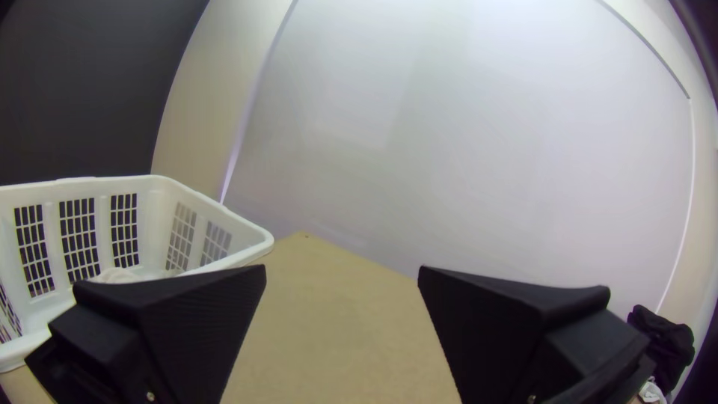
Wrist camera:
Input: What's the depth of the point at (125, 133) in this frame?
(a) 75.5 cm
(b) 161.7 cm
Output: a
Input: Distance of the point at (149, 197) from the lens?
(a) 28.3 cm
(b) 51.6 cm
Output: b
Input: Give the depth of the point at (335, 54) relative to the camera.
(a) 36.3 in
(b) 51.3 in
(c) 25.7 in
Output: c
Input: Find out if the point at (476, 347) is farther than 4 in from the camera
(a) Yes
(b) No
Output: b
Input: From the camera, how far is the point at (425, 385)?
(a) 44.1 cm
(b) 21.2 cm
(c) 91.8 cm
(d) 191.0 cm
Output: b
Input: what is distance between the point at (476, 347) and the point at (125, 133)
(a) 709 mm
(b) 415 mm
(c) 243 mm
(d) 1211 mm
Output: d
